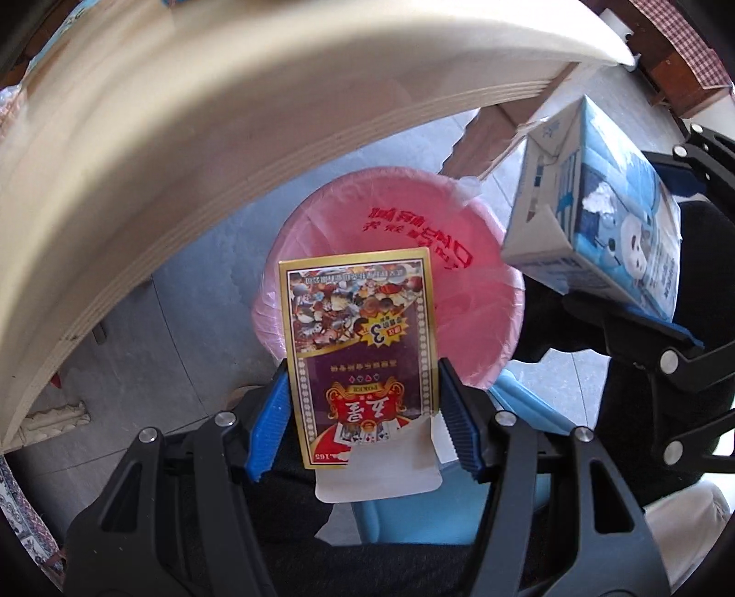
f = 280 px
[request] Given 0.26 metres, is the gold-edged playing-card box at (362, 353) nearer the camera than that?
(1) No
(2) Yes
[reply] (2) Yes
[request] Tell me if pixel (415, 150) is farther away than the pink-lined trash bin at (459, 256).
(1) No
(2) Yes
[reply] (2) Yes
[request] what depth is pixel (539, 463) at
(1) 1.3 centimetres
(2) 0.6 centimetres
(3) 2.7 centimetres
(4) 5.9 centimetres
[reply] (4) 5.9 centimetres
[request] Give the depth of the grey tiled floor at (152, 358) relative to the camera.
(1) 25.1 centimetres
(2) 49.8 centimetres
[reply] (2) 49.8 centimetres
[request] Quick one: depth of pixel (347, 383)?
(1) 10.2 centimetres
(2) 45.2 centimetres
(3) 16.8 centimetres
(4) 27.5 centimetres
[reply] (1) 10.2 centimetres
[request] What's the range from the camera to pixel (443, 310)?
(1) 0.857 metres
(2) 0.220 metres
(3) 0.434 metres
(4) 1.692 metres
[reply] (3) 0.434 metres
